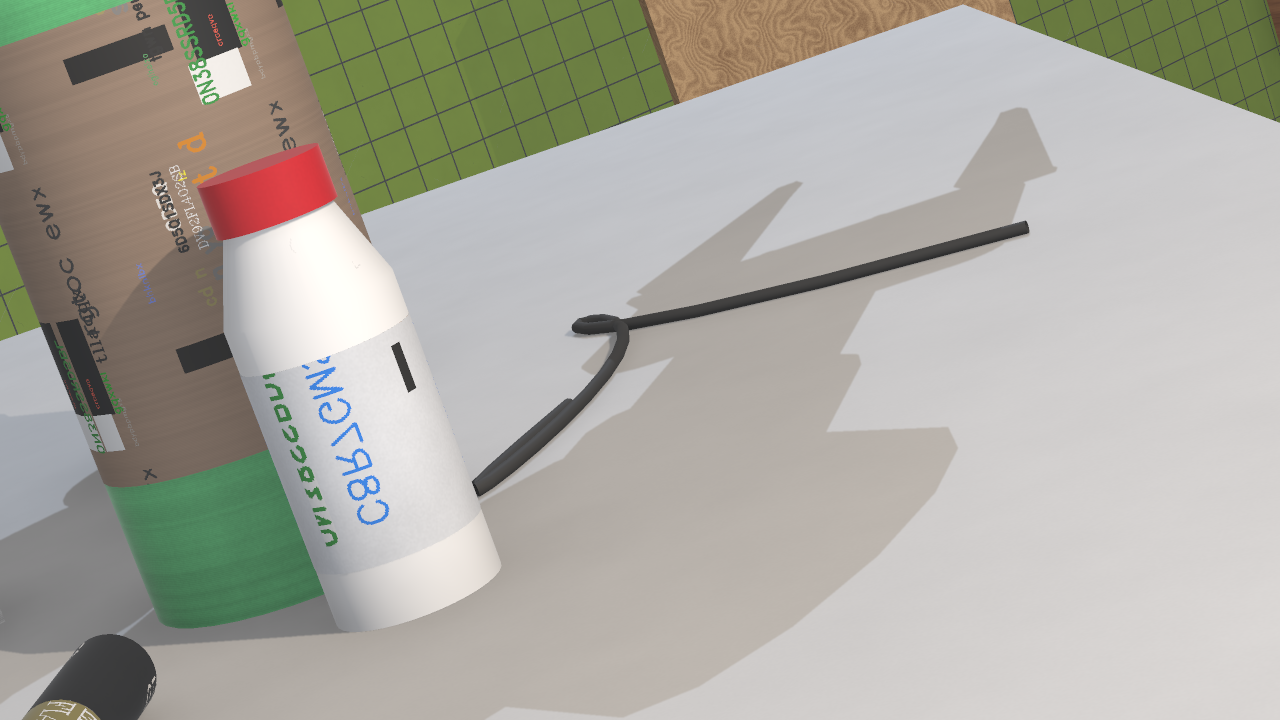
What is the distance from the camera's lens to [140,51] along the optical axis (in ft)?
2.10

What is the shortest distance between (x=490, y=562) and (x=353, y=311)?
7.1 centimetres

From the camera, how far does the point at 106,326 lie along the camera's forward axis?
65.8cm

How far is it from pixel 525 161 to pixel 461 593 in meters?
0.80

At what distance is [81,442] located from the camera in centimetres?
101.7

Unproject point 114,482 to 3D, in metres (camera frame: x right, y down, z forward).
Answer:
(-0.135, 0.032, 0.681)

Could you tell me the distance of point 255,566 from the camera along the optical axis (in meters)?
0.67

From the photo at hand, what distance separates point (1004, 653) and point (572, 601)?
5.70 inches

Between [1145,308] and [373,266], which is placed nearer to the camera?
[373,266]

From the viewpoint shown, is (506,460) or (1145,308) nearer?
(1145,308)

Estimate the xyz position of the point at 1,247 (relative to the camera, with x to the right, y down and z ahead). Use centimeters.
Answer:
(-79.5, -14.0, 329.0)

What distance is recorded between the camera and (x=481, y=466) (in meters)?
0.75

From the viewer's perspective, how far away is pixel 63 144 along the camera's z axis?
645 millimetres

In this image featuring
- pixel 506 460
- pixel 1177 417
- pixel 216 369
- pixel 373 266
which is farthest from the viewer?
pixel 506 460

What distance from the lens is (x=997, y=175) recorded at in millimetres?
907

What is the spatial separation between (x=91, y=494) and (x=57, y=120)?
0.29 m

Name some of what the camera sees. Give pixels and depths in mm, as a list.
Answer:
- bottle [344,397]: 607 mm

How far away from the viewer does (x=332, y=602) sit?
628mm
